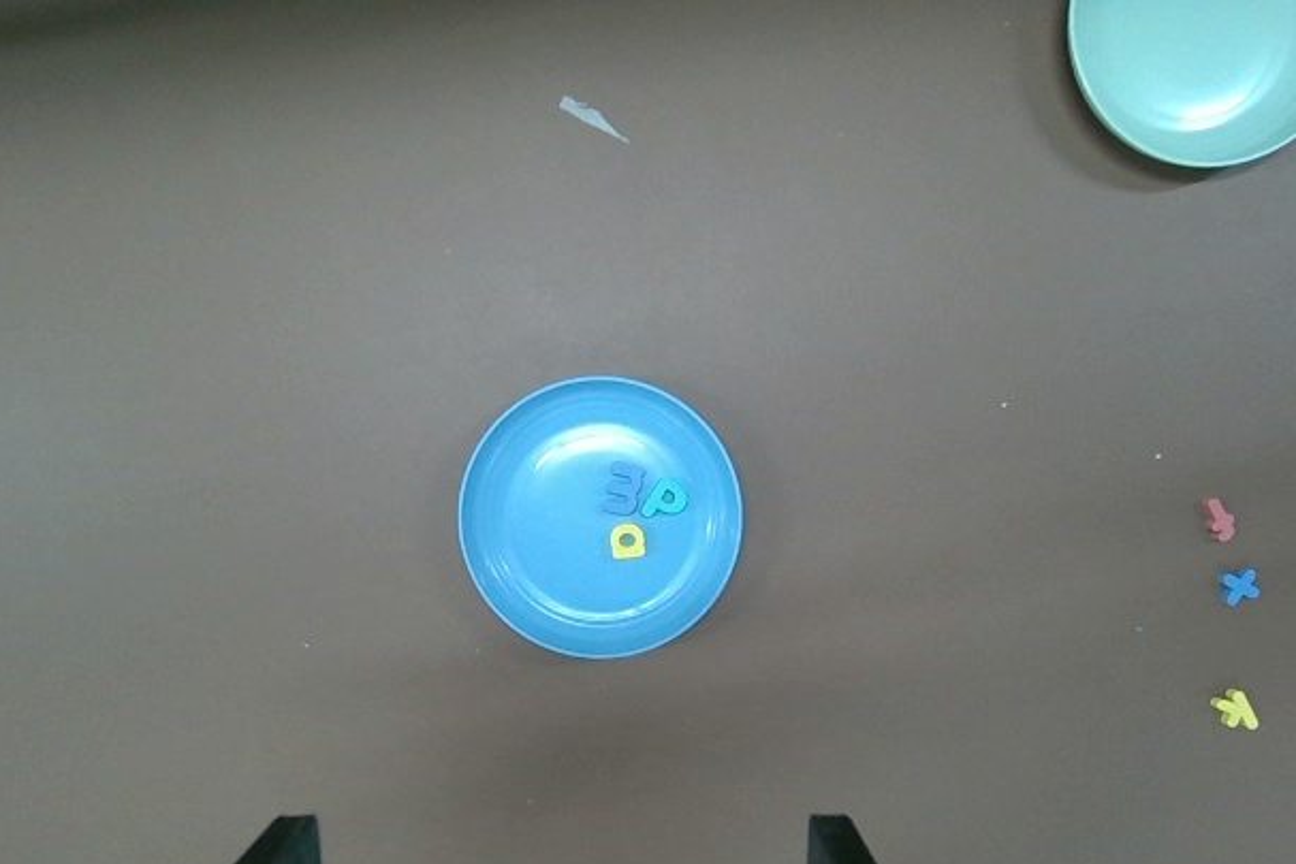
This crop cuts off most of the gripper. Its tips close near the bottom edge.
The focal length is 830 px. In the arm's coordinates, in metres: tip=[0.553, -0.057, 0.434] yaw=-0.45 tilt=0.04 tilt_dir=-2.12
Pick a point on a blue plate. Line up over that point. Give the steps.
Blue plate: pixel (601, 491)
Spot straight below the gripper: (607, 533)
Offset right in the image ≈ -0.005 m
Offset up in the image ≈ 0.030 m
Image right, in the arm's axes = (cos(yaw), sin(yaw)) = (cos(-0.45), sin(-0.45)) = (0.900, -0.435)
Image up, in the arm's axes = (-sin(yaw), cos(yaw)) = (0.435, 0.900)
Move = offset right × image right + offset up × image up = -0.005 × (0.900, -0.435) + 0.030 × (0.435, 0.900) = (0.009, 0.029) m
New position = tip + move = (0.553, -0.057) + (0.009, 0.029) = (0.562, -0.028) m
Distance to move = √(0.009² + 0.029²) = 0.030 m
Already lined up (within 0.02 m)? 0.030 ≥ 0.02, so no
